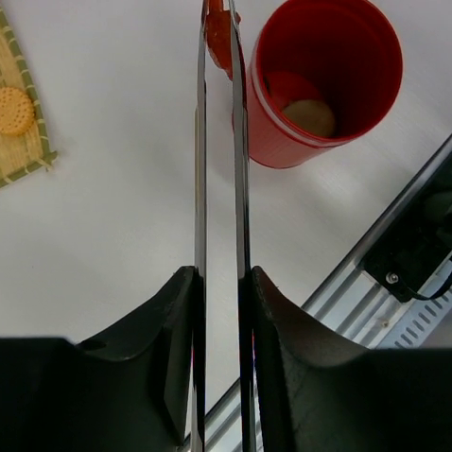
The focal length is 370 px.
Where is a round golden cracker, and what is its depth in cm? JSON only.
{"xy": [10, 113], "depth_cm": 36.5}
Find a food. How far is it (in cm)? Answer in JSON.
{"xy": [311, 115], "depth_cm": 36.5}
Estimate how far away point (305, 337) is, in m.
0.08
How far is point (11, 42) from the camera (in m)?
0.37
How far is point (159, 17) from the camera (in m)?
0.39
